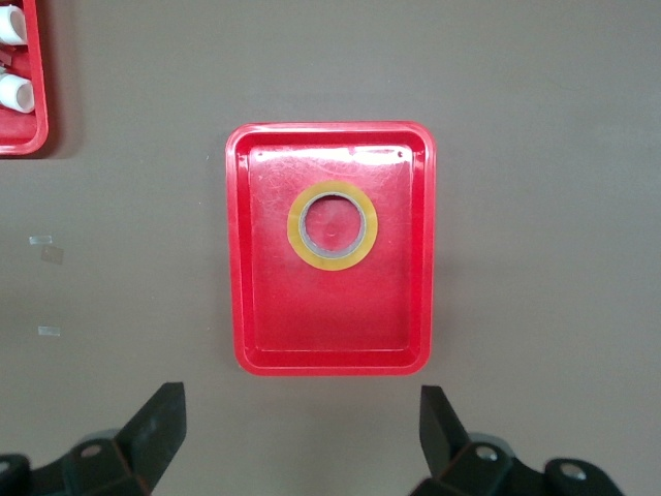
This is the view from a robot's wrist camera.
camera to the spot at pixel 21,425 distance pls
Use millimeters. 590 millimeters.
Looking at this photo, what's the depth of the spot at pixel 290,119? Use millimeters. 524 millimeters.
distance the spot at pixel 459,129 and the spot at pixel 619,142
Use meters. 0.212 meters.
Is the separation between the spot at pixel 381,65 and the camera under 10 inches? No.
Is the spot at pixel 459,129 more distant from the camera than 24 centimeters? Yes.
